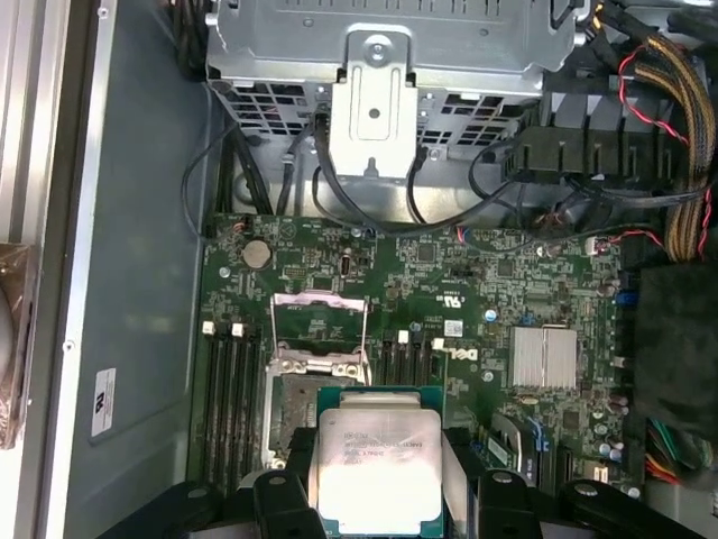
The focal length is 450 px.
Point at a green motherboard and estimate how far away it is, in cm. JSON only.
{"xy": [509, 328], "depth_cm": 31.9}
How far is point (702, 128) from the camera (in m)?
0.237
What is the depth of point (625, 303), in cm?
31.3
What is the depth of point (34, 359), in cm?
17.3
